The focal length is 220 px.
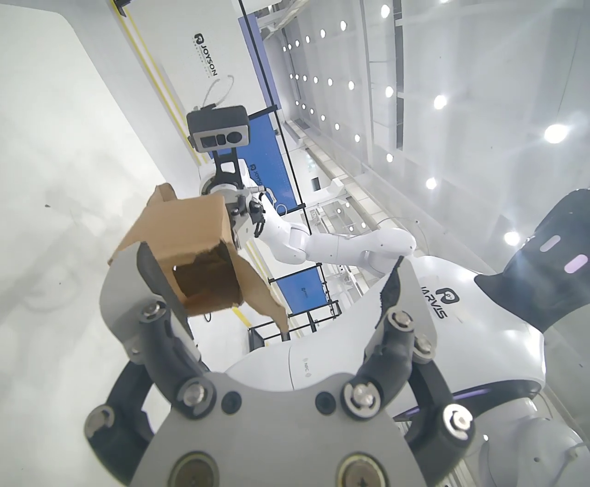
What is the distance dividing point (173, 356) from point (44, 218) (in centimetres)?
34.5

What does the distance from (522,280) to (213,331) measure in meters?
1.878

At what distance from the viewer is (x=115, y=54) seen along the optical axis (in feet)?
5.483

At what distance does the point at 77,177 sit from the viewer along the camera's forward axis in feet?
1.097

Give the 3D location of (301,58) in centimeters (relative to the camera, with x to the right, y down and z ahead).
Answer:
(54.5, -527.8, 593.7)

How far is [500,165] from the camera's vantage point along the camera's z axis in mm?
2868

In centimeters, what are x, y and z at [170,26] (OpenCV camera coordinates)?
(-112.9, -224.5, 205.3)

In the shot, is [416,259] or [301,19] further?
[301,19]

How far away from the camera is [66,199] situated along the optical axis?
0.305m

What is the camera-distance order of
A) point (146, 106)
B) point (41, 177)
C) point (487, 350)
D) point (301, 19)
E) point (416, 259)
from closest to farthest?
1. point (41, 177)
2. point (487, 350)
3. point (416, 259)
4. point (146, 106)
5. point (301, 19)

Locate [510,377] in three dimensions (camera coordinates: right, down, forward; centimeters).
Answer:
(33.8, 19.2, 29.3)

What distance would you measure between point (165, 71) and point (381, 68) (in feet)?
12.668

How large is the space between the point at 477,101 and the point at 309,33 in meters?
4.736

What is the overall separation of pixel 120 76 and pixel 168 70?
2.829 feet

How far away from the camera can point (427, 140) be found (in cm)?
379.8

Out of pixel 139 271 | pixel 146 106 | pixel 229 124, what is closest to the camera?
pixel 139 271

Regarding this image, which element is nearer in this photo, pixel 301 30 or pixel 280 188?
pixel 280 188

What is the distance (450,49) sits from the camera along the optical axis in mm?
2757

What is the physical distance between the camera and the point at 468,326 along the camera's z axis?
1.081 ft

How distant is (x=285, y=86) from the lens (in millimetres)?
6445

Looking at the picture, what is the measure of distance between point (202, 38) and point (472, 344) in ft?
10.389

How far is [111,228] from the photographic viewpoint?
1.243ft
